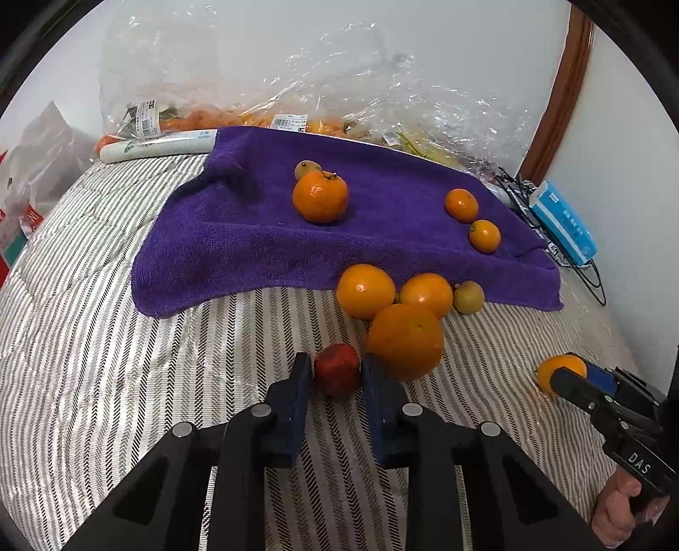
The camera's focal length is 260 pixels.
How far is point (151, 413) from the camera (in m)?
0.09
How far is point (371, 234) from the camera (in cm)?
20.8
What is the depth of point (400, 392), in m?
0.09
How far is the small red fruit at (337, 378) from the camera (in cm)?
12.3
